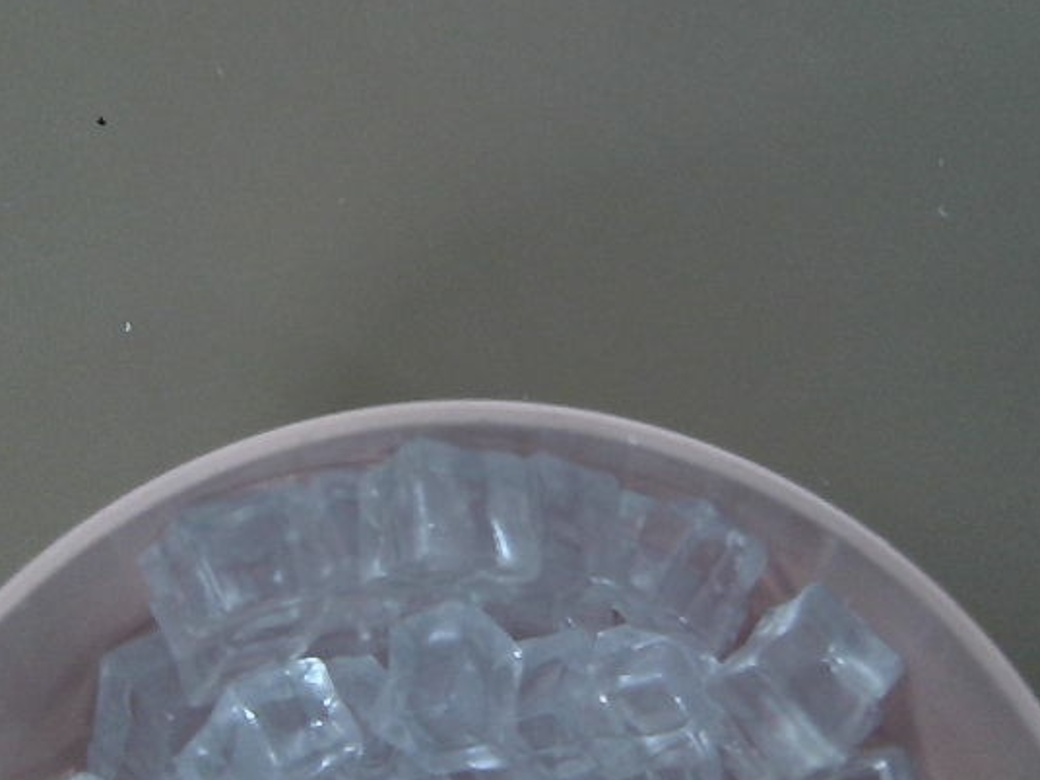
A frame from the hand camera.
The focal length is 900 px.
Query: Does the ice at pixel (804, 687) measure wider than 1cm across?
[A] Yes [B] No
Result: A
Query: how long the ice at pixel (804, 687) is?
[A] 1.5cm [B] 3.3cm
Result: B
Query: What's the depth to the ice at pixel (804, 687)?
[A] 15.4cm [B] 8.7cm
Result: A
